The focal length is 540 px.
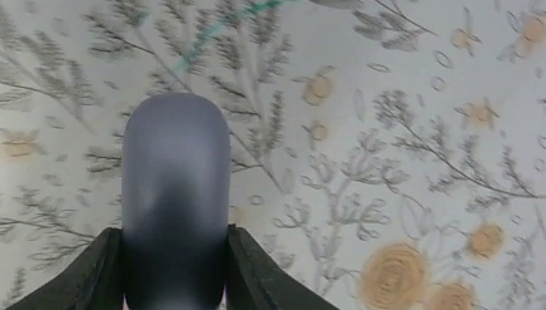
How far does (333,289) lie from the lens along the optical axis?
272mm

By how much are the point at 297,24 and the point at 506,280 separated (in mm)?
185

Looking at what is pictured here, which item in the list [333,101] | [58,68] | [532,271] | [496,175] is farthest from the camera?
[532,271]

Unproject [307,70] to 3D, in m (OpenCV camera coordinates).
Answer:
(0.014, -0.037, 0.245)

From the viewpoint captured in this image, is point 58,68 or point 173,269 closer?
point 173,269

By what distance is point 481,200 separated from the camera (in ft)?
0.975

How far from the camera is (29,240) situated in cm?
20.8

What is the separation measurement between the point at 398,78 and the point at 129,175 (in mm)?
172

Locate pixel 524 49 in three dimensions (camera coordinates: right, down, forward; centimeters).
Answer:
(12.0, -5.1, 28.9)

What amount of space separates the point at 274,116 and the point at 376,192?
66mm

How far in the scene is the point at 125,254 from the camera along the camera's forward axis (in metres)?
0.127

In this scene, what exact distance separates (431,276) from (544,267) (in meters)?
0.073

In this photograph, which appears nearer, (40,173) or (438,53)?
(40,173)

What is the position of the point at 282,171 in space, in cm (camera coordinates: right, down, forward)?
(0.3, 0.7, 24.9)

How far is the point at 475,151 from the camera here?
290 millimetres

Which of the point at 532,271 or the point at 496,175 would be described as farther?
the point at 532,271

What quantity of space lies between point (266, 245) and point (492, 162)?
12.6cm

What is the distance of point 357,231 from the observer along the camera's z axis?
27.1cm

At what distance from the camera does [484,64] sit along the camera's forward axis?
282 millimetres

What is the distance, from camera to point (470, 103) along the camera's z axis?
283 millimetres

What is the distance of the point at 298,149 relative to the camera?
250 mm

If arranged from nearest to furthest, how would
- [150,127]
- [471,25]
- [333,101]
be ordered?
[150,127] → [333,101] → [471,25]

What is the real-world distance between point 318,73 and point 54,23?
115mm
